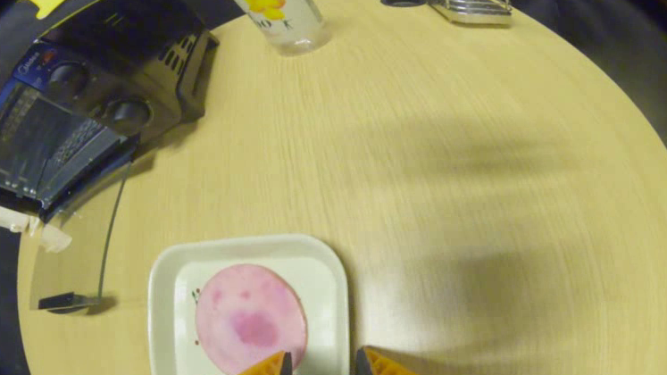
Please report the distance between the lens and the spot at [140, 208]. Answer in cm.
approx. 23.6 centimetres
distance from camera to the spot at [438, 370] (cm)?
approx. 10.9 centimetres
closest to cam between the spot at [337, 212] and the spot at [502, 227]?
the spot at [502, 227]
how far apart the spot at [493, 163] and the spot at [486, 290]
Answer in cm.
approx. 8.3 centimetres
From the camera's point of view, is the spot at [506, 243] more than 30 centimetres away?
no
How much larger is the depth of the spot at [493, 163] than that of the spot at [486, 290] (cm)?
approx. 3.1 centimetres
